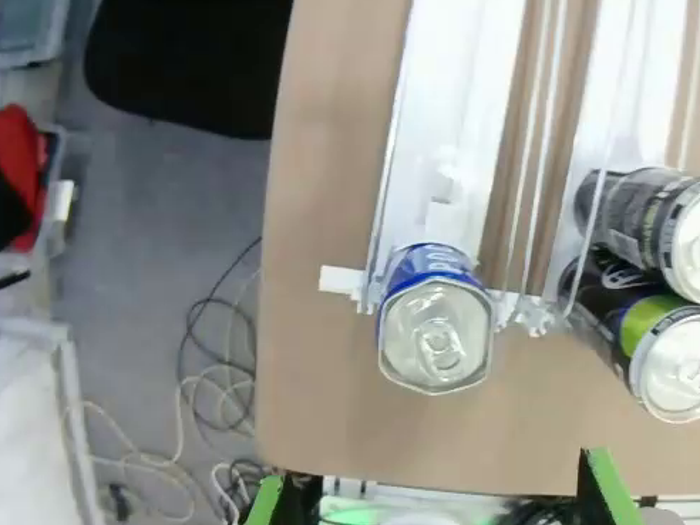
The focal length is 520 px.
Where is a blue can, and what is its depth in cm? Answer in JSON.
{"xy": [434, 330], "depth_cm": 20.9}
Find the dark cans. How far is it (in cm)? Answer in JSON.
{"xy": [679, 360], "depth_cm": 21.2}
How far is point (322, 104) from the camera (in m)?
0.32
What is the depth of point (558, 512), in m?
0.57
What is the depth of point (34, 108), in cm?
111.3
